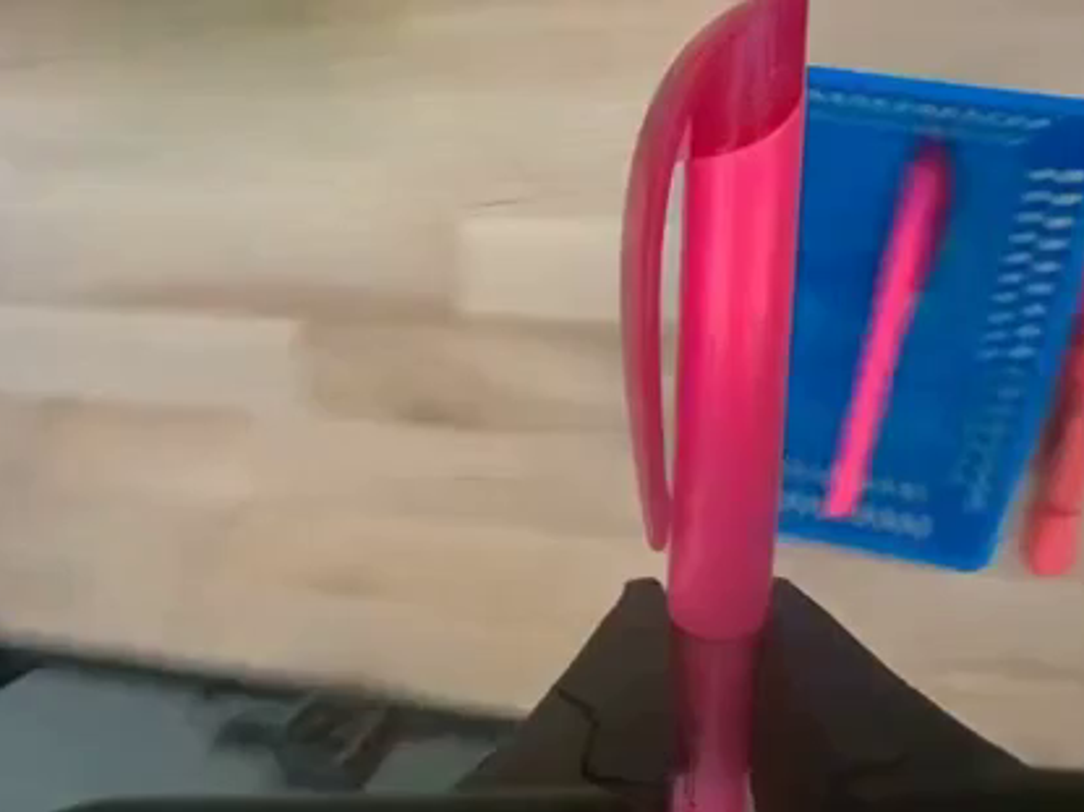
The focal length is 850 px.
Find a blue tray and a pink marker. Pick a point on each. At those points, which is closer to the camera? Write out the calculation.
Blue tray: at (1030, 142), depth ≈ 26.8 cm
Pink marker: at (722, 116), depth ≈ 7.5 cm
Comparison: 7.5 < 26.8
Closer to the camera: pink marker
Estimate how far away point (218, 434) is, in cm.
41.5
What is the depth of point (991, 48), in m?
0.287
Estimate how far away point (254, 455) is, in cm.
41.3
